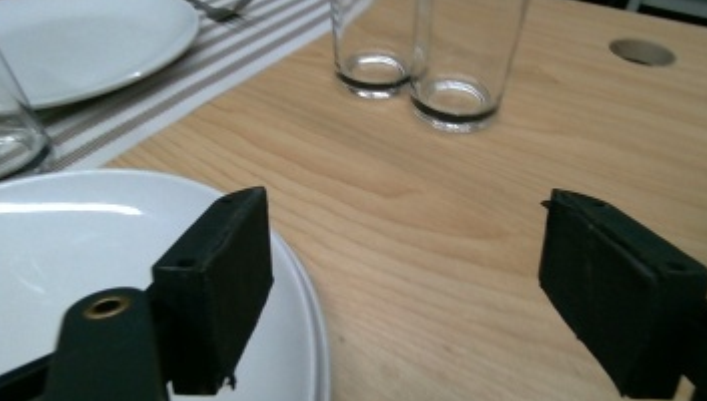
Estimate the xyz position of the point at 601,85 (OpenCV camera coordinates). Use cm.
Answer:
(17.8, -8.2, 30.3)

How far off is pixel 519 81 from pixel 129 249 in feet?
0.876

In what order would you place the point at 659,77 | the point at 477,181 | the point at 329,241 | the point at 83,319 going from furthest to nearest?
the point at 659,77
the point at 477,181
the point at 329,241
the point at 83,319

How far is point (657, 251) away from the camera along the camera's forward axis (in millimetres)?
69

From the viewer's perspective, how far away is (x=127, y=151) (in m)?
0.252

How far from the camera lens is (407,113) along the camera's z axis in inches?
10.92

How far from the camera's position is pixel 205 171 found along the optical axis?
9.42 inches

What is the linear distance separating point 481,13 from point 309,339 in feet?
0.569

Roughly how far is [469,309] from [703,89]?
0.876 ft

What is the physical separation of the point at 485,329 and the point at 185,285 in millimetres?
132

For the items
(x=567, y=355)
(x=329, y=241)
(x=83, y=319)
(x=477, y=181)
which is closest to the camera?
(x=83, y=319)

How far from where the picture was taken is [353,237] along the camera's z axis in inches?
8.00

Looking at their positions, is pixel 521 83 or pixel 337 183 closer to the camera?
pixel 337 183

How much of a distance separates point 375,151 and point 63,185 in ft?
0.502

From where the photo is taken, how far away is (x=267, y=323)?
0.157 metres

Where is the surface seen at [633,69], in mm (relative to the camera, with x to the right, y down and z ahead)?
(213, -100, 321)

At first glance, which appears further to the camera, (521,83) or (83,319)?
(521,83)

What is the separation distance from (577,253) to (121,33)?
15.04 inches

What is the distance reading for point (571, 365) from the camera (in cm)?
15.7

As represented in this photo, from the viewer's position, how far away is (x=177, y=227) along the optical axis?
0.191m

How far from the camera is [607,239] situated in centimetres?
7.6

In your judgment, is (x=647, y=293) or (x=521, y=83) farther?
(x=521, y=83)

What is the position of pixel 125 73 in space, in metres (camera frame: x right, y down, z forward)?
(-0.146, -0.082, 0.284)
